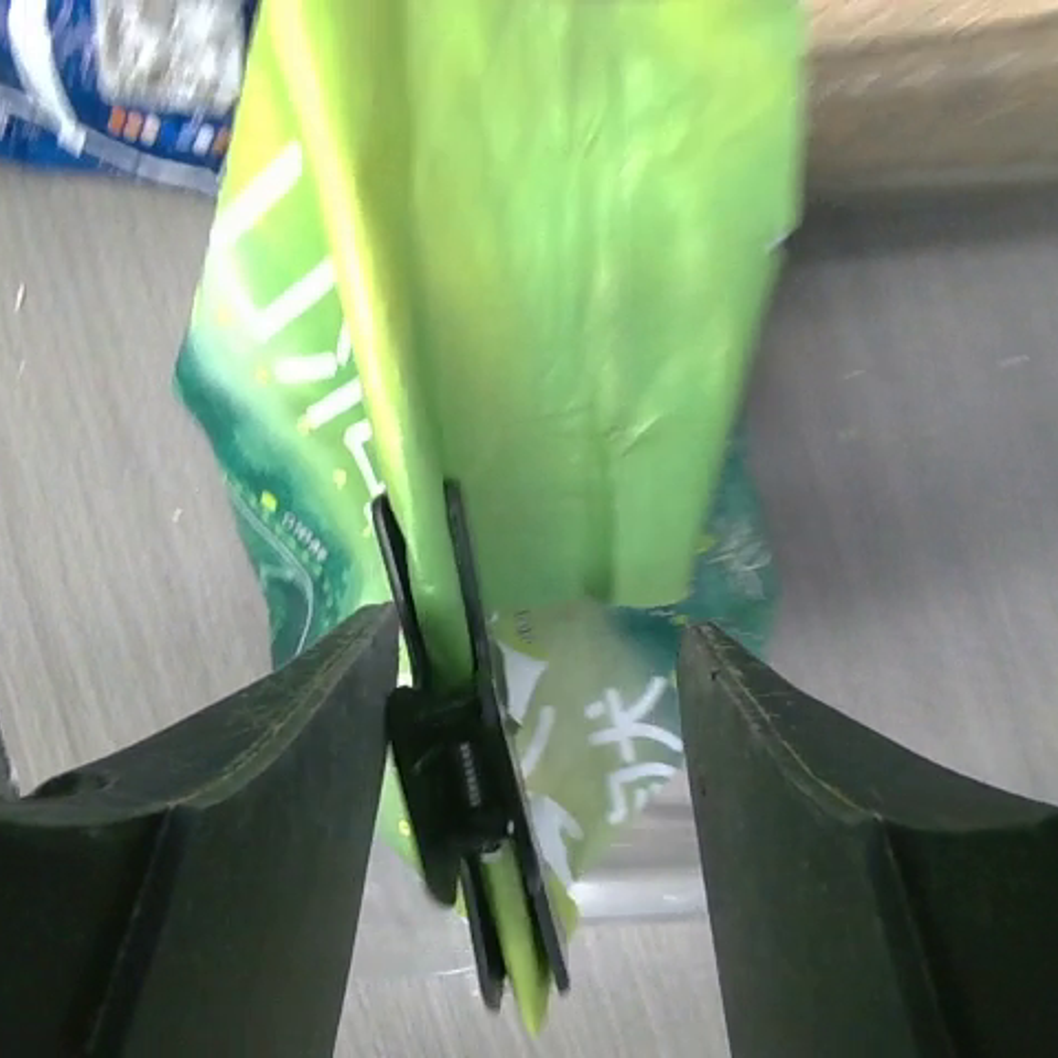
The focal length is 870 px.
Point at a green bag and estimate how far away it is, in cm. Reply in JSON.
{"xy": [501, 225], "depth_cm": 16.4}
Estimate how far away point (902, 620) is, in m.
0.32
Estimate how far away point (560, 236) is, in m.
0.17
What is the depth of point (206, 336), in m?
0.19
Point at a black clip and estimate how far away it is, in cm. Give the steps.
Position in the image: (452, 754)
Edge pixels: (396, 761), (507, 736)
Size in pixels = √((507 - 396)² + (761 - 736)²) = 114 px
Physical size ≈ 1.9 cm
Distance = focal length × physical size / size in pixels = 870 × 1.9 / 114 = 14.5 cm
